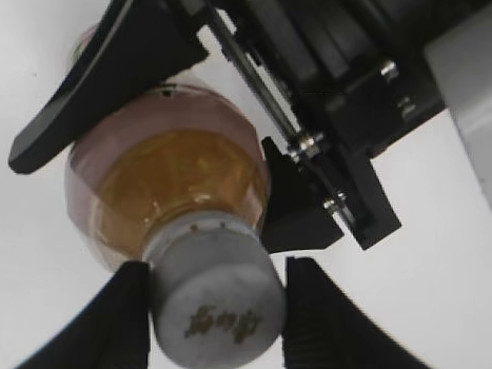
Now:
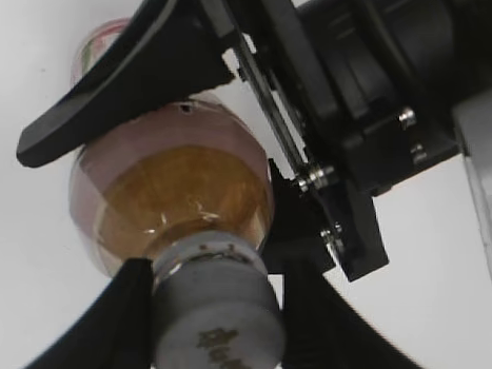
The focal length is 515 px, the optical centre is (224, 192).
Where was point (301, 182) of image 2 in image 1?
[293, 154]
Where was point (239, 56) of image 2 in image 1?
[217, 34]
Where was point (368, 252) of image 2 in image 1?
[377, 217]
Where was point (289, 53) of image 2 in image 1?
[261, 22]
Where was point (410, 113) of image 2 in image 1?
[391, 65]
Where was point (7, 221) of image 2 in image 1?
[26, 232]
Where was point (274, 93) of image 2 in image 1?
[260, 69]
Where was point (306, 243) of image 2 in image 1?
[307, 216]
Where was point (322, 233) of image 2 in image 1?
[326, 204]
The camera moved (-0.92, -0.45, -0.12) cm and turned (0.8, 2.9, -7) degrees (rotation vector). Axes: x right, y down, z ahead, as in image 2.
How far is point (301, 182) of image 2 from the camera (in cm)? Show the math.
Same point in image 1: (293, 154)
Lens distortion: small
Corrected for the turn = (293, 154) rotated by (-0.8, -2.9, 7) degrees = (270, 168)
Shift in x = 270 - 301 = -31 px
Pixels from centre = 270 - 224 = 46 px
Depth = (focal length * move right - pixels from centre * move ahead) / shift = (515 * (-0.92) - 46 * (-0.12)) / (-31) = (-473.8 - (-5.52)) / (-31) = -468.28 / (-31) = 15.1 cm
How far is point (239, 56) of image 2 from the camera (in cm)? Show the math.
Same point in image 1: (217, 34)
Lens distortion: small
Corrected for the turn = (217, 34) rotated by (-0.8, -2.9, 7) degrees = (210, 40)
Shift in x = 210 - 239 = -29 px
Pixels from centre = 210 - 224 = -14 px
Depth = (focal length * move right - pixels from centre * move ahead) / shift = (515 * (-0.92) - (-14) * (-0.12)) / (-29) = (-473.8 - 1.68) / (-29) = -475.48 / (-29) = 16.4 cm
